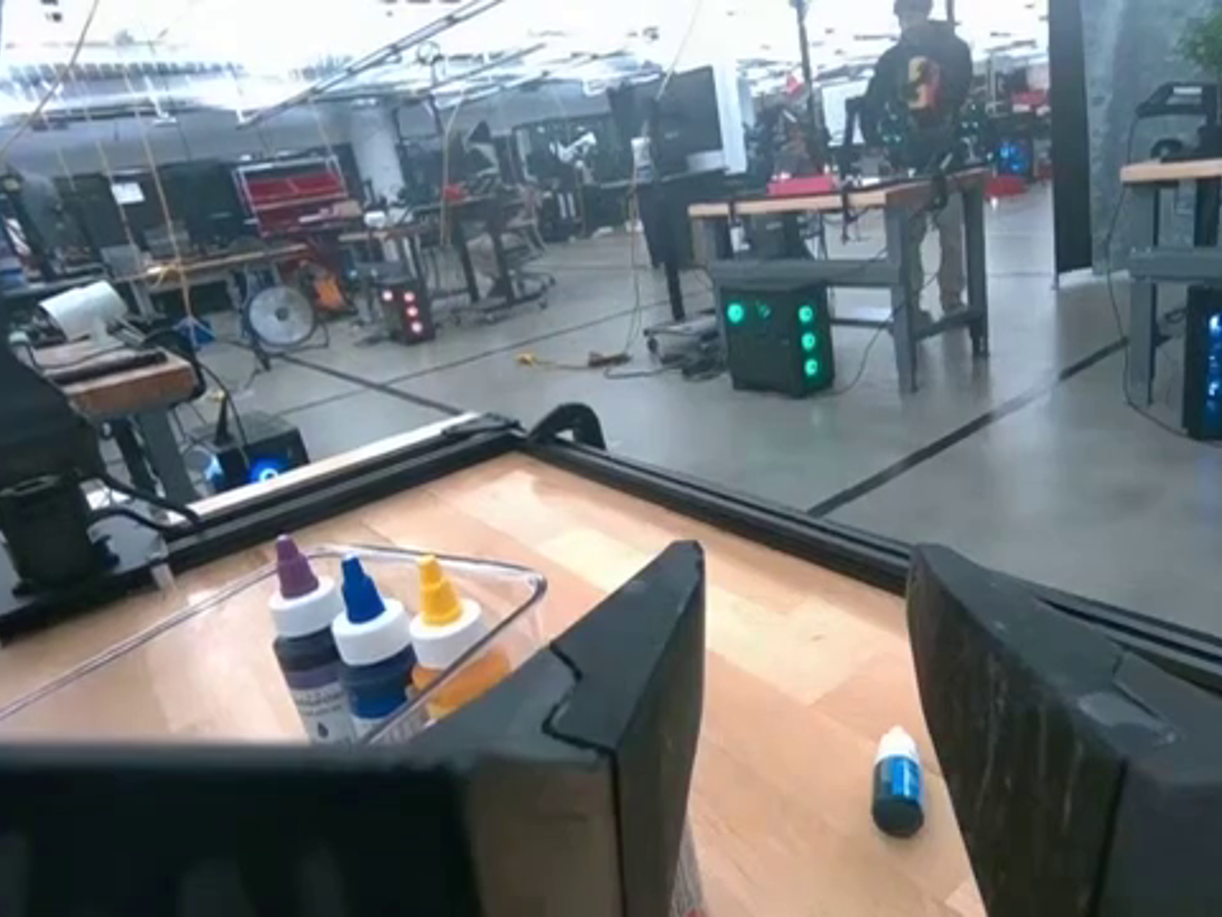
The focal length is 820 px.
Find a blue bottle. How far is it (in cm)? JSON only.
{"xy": [372, 627], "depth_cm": 31.1}
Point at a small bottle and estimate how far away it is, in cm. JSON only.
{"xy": [446, 632], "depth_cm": 30.1}
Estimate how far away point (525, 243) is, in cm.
530.4
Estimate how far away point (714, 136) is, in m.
4.021
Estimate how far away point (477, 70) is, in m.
4.959
